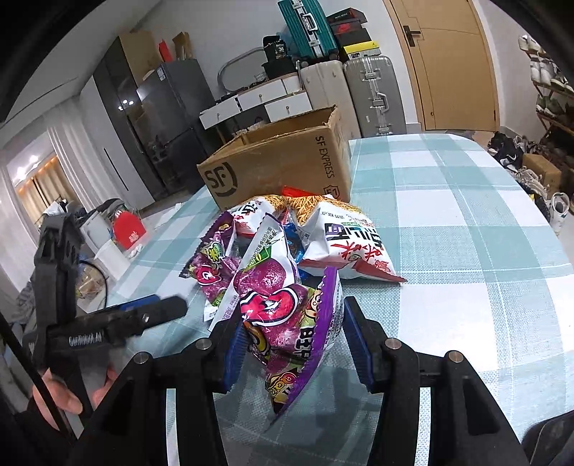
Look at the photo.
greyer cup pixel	Not in the image.
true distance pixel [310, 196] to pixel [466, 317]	16.8 centimetres.
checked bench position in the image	[466, 251]
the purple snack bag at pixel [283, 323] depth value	10.4 centimetres.
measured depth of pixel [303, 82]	128.8 centimetres.
